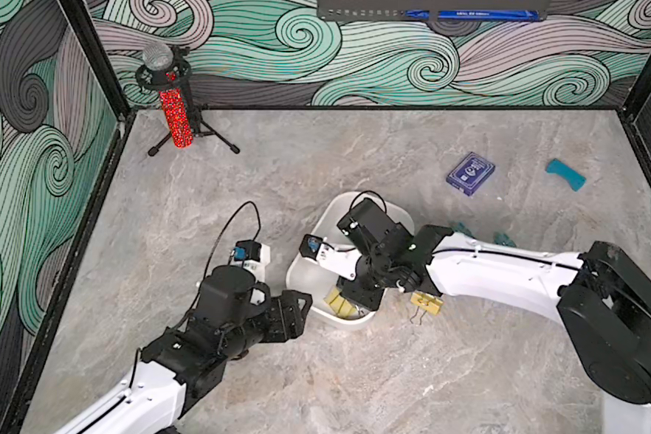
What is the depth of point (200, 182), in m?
1.11
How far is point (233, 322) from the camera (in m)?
0.67
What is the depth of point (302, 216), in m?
1.05
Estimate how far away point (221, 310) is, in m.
0.64
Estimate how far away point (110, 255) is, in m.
1.00
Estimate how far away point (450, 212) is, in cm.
106.2
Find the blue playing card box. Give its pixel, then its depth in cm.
(468, 175), 109.0 cm
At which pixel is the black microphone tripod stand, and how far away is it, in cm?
(176, 77), 95.5 cm
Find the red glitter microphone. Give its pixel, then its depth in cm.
(178, 125), 104.2 cm
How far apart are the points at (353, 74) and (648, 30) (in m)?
0.62
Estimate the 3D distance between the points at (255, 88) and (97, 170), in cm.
38.9
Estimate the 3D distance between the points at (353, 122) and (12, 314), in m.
0.73
